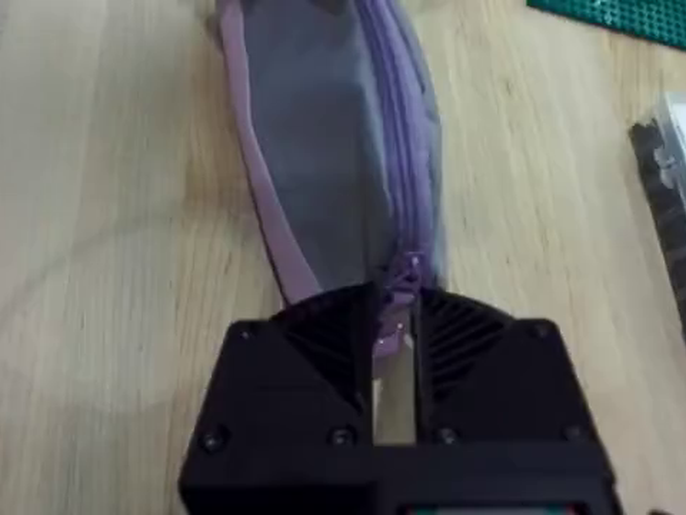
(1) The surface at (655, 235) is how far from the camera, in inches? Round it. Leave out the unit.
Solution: 12
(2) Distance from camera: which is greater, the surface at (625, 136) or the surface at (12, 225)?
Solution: surface at (625, 136)
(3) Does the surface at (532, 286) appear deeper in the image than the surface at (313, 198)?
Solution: yes
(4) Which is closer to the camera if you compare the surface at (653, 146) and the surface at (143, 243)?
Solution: surface at (143, 243)
